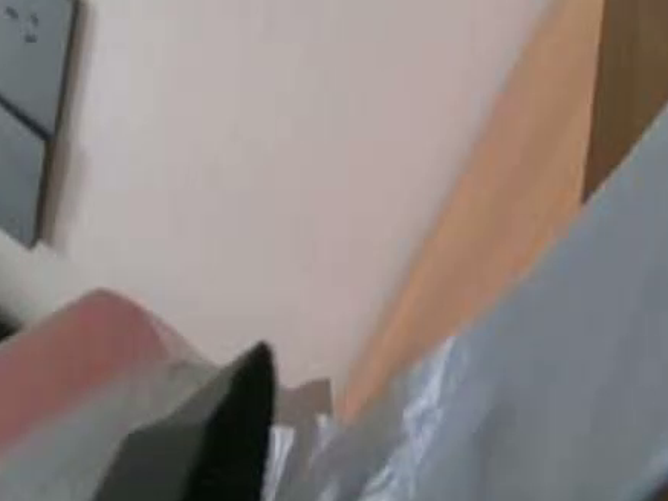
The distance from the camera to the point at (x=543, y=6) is 372 millimetres.
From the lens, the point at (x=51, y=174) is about 555 millimetres away.
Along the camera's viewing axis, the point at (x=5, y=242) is 604 millimetres out.
